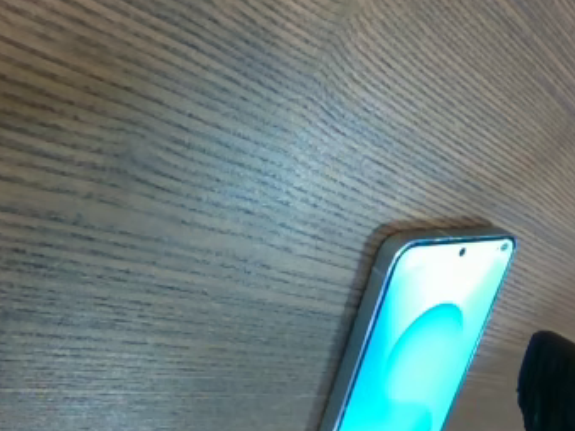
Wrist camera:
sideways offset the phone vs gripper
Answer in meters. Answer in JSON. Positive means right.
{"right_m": 0.060}
